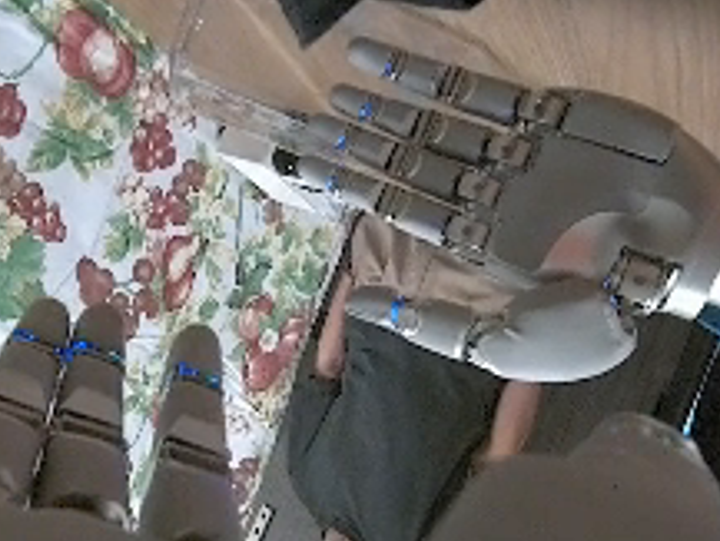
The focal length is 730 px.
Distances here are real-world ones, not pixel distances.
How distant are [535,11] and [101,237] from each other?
451 millimetres

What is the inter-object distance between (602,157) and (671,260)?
52 mm

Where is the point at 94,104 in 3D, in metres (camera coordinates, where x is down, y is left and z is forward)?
(-0.145, 0.253, 0.667)

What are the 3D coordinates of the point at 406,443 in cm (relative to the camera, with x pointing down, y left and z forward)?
(37.7, -9.2, 176.1)

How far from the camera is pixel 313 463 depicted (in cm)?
187.5

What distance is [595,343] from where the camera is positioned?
1.143ft

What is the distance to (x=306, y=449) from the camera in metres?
1.90

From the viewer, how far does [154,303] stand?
2.619 ft

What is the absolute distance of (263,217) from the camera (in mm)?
942

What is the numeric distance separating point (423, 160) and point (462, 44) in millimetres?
143

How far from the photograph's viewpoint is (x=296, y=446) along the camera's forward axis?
6.258ft

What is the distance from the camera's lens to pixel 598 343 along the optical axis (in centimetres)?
34.9

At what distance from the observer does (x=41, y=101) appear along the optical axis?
0.61m

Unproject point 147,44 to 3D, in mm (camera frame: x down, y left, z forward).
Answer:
(-202, 210, 700)

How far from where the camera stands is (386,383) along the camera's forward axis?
1.78 meters
